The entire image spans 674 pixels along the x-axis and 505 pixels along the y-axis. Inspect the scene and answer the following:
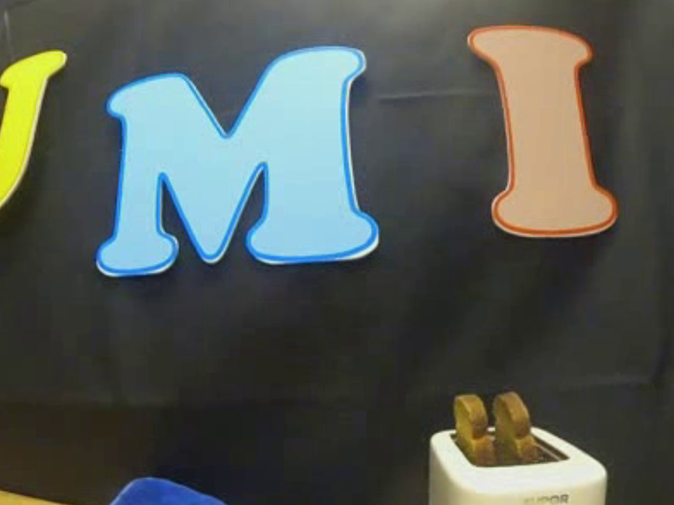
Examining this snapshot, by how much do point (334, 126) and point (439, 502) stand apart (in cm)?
47.7

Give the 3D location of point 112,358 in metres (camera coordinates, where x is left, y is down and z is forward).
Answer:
(0.278, 0.143, 0.626)

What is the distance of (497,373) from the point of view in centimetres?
58.1

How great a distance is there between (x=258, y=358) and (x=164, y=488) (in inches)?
8.76

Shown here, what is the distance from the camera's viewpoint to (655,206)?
595 mm

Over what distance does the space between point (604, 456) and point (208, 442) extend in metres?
0.47

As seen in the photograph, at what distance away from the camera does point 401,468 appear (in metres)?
0.57

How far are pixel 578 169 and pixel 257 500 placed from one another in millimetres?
600

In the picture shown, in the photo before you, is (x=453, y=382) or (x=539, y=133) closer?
(x=453, y=382)

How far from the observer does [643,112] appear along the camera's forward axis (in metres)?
0.62

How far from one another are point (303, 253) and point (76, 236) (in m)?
0.30

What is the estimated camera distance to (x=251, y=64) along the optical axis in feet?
2.24

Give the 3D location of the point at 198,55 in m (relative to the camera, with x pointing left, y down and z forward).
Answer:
(0.184, -0.314, 0.698)

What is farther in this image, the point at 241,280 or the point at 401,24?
the point at 401,24

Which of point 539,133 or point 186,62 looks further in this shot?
point 186,62

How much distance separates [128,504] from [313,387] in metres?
0.28

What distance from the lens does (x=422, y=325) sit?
59.5 centimetres

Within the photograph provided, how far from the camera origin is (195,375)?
2.005 ft

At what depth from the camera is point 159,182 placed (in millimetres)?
654

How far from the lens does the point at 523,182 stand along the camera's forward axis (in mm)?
618

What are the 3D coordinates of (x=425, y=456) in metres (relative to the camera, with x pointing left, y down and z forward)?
(-0.103, 0.257, 0.570)
